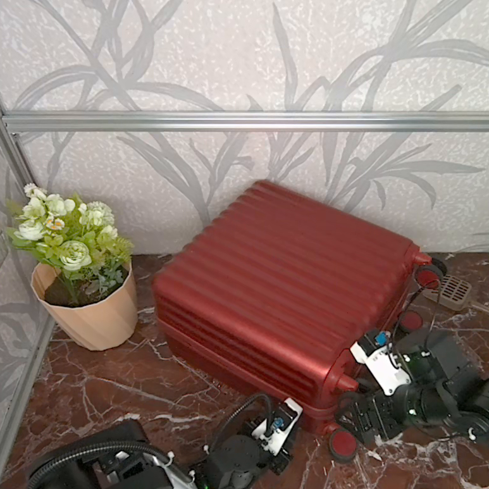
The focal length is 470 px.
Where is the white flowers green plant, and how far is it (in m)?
(91, 255), 0.872 m
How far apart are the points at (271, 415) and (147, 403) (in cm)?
36.8
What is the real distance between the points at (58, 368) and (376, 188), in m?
0.843
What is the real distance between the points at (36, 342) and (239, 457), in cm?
70.2
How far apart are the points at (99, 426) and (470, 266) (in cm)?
97.7
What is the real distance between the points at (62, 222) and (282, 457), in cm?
57.2
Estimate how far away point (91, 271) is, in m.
0.951
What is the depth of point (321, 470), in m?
0.879
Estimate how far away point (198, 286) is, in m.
0.850
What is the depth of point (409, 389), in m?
0.635
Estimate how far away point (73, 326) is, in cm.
94.5
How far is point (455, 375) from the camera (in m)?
0.558
